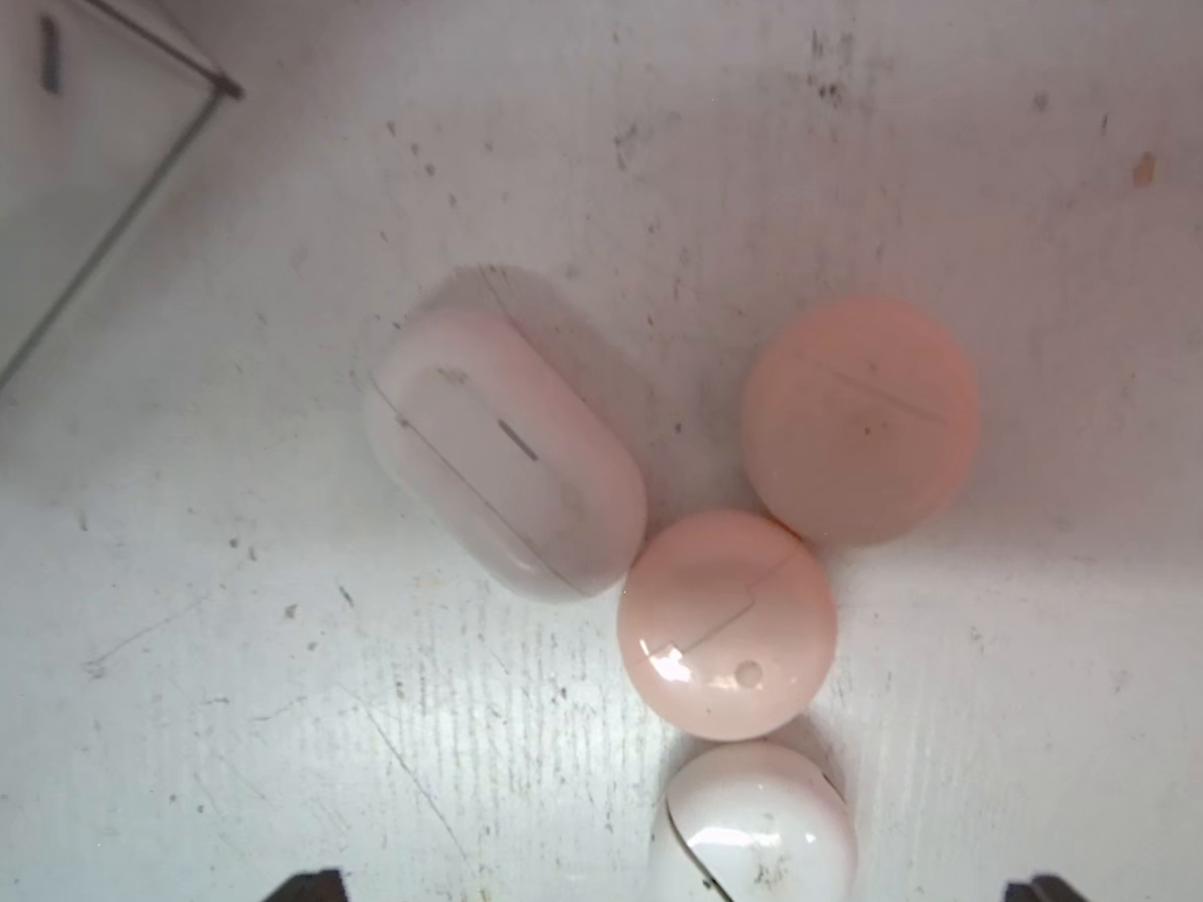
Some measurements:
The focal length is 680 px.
Moving the glossy pink case at (726,625) over to the oblong white case at (506,453) requires a horizontal shift in the frame to the left.
the way the matte pink case at (863,420) has to move sideways to be horizontally centred in the shot: left.
For the glossy white domed case at (758,850) to get to the oblong white case at (506,453), it must be dragged across the image to the left.
In image terms, the vertical direction the glossy pink case at (726,625) must move to reach the glossy white domed case at (758,850) is down.
The vertical direction in the picture that takes the oblong white case at (506,453) to the glossy white domed case at (758,850) is down.
